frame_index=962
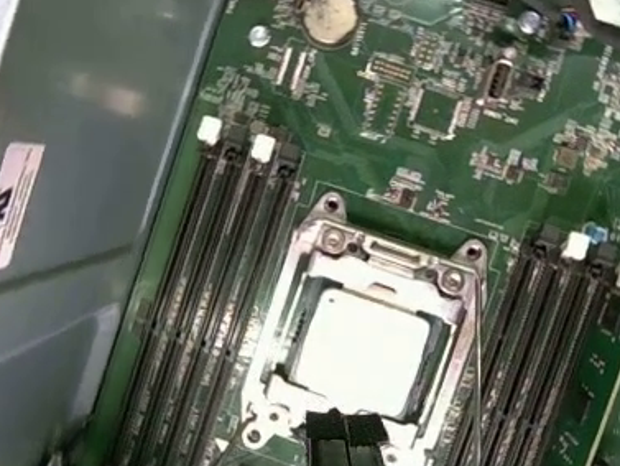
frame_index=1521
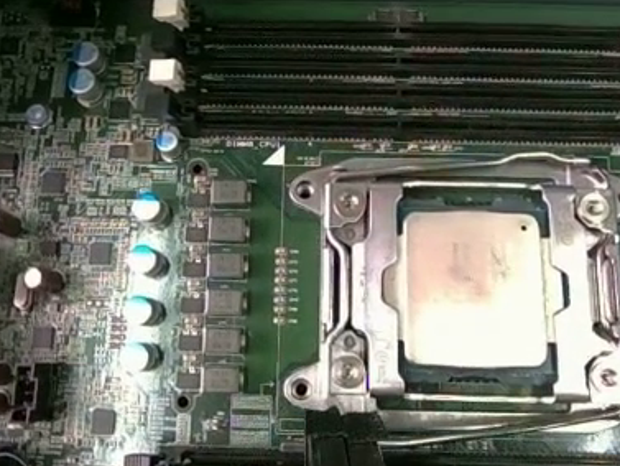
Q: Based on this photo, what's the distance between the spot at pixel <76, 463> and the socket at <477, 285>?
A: Approx. 11.9 centimetres
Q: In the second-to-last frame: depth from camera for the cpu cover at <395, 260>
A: Approx. 24.2 centimetres
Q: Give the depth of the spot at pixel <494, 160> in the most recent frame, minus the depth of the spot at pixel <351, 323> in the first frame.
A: -5.2 centimetres
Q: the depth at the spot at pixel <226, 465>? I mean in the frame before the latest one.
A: Approx. 25.8 centimetres
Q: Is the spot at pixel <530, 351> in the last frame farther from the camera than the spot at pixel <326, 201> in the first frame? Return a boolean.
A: False
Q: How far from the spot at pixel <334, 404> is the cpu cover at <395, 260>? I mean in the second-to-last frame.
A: Approx. 5.7 centimetres
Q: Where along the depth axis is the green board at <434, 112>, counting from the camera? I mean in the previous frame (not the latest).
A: Approx. 24.3 centimetres
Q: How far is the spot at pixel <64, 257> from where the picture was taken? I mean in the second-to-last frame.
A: Approx. 18.5 centimetres
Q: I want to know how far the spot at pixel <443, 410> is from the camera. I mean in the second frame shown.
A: Approx. 17.9 centimetres
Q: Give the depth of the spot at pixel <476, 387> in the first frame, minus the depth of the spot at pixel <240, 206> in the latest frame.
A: 6.0 centimetres
